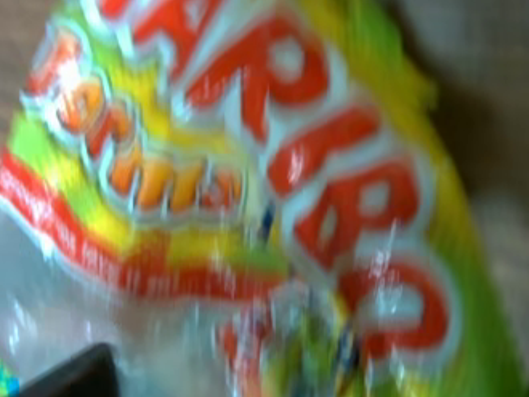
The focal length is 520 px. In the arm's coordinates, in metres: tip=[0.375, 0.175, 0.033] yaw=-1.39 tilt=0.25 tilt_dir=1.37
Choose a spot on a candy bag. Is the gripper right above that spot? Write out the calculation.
Candy bag: pixel (225, 231)
Where the gripper would land: (321, 374)
Offset right in the picture ≈ -0.014 m
Offset up in the picture ≈ 0.031 m
Picture right, in the arm's axes = (cos(yaw), sin(yaw)) = (cos(-1.39), sin(-1.39)) = (0.180, -0.984)
Picture up, in the arm's axes = (-sin(yaw), cos(yaw)) = (0.984, 0.180)
Move = offset right × picture right + offset up × picture up = -0.014 × (0.180, -0.984) + 0.031 × (0.984, 0.180) = (0.028, 0.019) m
New position = tip + move = (0.375, 0.175) + (0.028, 0.019) = (0.403, 0.194) m
Length of the move = √(0.028² + 0.019²) = 0.034 m
Lined up (within 0.02 m)? 0.034 ≥ 0.02, so no
